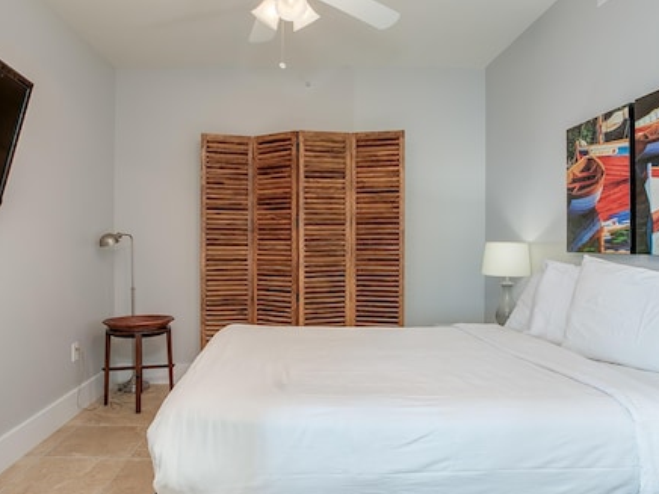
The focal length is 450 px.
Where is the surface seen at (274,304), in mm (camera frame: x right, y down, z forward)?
(-446, 458, 3588)

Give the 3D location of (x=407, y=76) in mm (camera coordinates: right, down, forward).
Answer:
(664, -1475, 3949)

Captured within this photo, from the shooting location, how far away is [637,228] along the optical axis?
2169 mm

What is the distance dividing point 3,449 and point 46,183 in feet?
5.05

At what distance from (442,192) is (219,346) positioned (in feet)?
8.43

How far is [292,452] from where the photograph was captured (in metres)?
1.34

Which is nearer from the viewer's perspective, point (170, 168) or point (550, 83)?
point (550, 83)

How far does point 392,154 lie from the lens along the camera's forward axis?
3.57 meters

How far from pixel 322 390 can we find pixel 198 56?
307 centimetres

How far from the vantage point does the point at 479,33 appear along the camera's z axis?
3314mm

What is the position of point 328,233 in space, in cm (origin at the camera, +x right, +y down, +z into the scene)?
(-1, -11, 354)

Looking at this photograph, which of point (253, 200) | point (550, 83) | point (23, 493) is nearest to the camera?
point (23, 493)

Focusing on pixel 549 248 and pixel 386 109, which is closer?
pixel 549 248

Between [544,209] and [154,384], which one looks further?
[154,384]

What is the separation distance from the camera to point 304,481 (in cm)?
134

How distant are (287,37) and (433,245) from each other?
6.72 ft

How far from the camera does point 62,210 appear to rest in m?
2.96

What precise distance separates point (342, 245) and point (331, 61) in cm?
152

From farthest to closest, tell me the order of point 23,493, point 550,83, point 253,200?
point 253,200, point 550,83, point 23,493

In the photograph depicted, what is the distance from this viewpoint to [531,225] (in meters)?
3.21

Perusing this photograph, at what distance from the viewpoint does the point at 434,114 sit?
3978mm

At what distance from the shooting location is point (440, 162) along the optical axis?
3984mm

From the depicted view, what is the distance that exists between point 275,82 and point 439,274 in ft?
7.13
